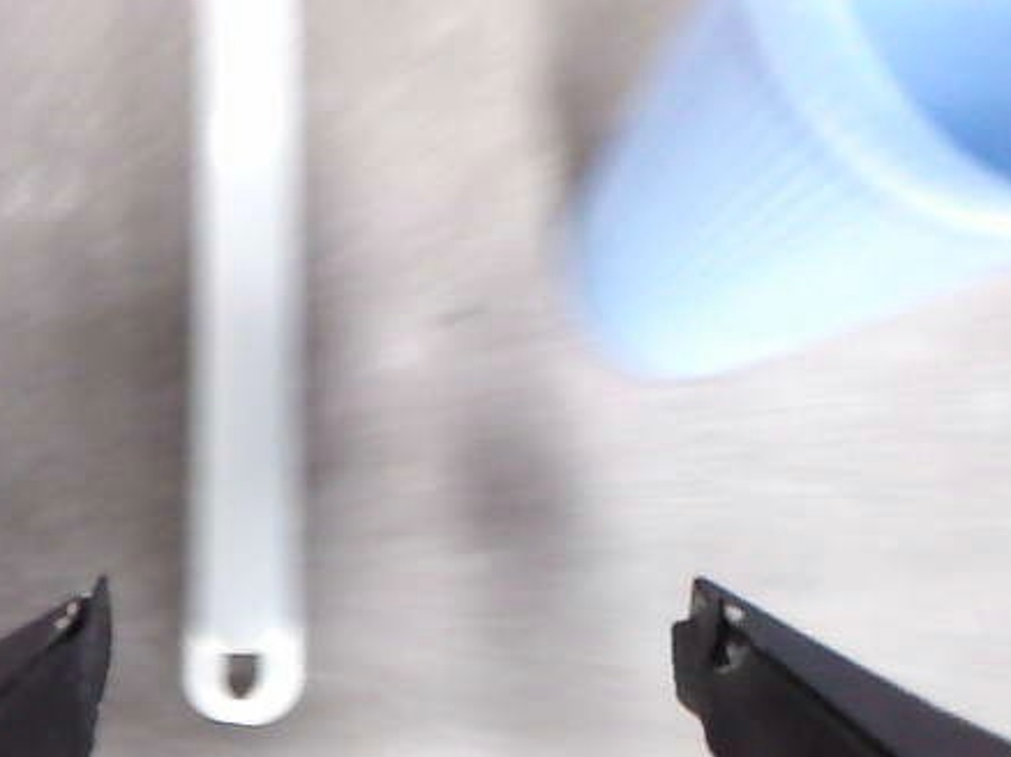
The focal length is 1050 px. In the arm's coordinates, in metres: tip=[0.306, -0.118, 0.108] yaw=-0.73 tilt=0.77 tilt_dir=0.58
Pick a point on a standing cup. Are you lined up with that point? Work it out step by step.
Standing cup: pixel (845, 130)
Where the gripper would land if lowered vertically: (290, 728)
Offset right in the picture ≈ 0.064 m
Offset up in the picture ≈ 0.077 m
Picture right, in the arm's axes = (cos(yaw), sin(yaw)) = (cos(-0.73), sin(-0.73)) = (0.745, -0.667)
Picture up, in the arm's axes = (-sin(yaw), cos(yaw)) = (0.667, 0.745)
Move = offset right × picture right + offset up × picture up = 0.064 × (0.745, -0.667) + 0.077 × (0.667, 0.745) = (0.099, 0.015) m
New position = tip + move = (0.306, -0.118) + (0.099, 0.015) = (0.405, -0.103) m
Distance to move = √(0.099² + 0.015²) = 0.100 m
Lined up (within 0.02 m)? 0.100 ≥ 0.02, so no
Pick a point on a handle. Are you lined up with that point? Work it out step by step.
Handle: pixel (243, 315)
Where the gripper would land if lowered vertically: (290, 728)
Offset right in the picture ≈ -0.014 m
Offset up in the picture ≈ 0.086 m
Picture right, in the arm's axes = (cos(yaw), sin(yaw)) = (cos(-0.73), sin(-0.73)) = (0.745, -0.667)
Picture up, in the arm's axes = (-sin(yaw), cos(yaw)) = (0.667, 0.745)
Move = offset right × picture right + offset up × picture up = -0.014 × (0.745, -0.667) + 0.086 × (0.667, 0.745) = (0.047, 0.073) m
New position = tip + move = (0.306, -0.118) + (0.047, 0.073) = (0.353, -0.045) m
Distance to move = √(0.047² + 0.073²) = 0.087 m
Lined up (within 0.02 m)? 0.087 ≥ 0.02, so no
